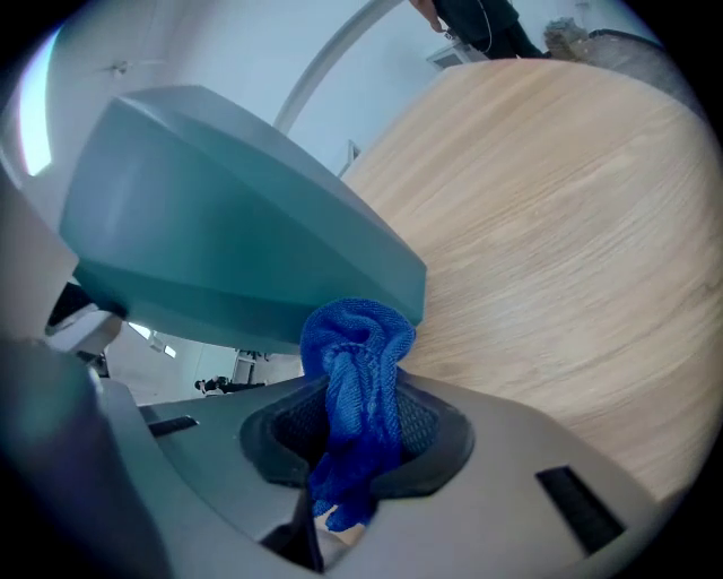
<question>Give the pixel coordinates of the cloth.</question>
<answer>(359, 380)</answer>
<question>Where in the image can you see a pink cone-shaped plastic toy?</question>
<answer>not found</answer>
